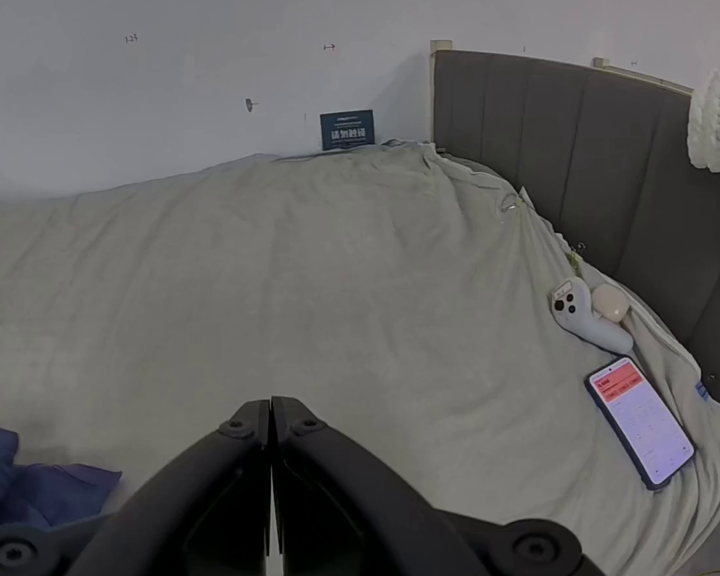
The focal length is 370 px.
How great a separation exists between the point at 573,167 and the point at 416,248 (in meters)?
0.314

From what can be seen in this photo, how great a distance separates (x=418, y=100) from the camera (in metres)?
1.148

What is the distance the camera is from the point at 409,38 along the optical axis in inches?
40.05

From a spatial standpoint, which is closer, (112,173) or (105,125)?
(105,125)

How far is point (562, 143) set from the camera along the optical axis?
0.569m

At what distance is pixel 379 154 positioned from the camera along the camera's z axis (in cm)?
103.3

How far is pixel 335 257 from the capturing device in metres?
0.600

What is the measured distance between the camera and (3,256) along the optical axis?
1.950 ft

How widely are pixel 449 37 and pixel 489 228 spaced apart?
0.826 metres

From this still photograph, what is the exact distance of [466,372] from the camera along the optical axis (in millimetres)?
422

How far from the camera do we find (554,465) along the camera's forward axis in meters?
0.323

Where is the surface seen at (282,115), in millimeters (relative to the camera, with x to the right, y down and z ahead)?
(-233, -550, 1068)

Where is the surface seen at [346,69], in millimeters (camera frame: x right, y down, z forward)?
(-18, -686, 1032)

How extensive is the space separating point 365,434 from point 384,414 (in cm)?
3.1

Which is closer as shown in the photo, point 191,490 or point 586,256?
point 191,490

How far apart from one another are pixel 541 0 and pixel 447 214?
111.1 centimetres

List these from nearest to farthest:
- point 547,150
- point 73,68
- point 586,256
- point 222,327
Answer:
point 222,327 < point 586,256 < point 547,150 < point 73,68

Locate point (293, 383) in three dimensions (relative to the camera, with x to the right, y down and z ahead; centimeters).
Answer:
(-7.3, 11.0, 40.9)

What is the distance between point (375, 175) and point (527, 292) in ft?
1.656

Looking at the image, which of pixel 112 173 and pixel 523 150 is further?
pixel 112 173

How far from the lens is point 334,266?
0.577m

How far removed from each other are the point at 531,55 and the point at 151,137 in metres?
1.420

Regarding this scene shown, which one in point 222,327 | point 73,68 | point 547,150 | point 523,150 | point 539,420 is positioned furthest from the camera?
point 73,68
